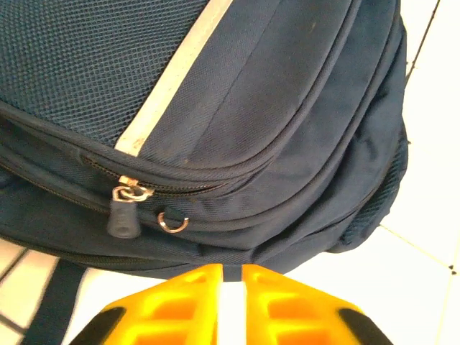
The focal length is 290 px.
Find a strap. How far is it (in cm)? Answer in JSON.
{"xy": [47, 330], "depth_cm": 17.6}
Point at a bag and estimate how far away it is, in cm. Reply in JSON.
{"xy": [181, 136], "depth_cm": 11.4}
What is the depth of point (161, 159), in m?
0.111
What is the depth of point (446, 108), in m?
0.308
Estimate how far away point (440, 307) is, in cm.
23.2
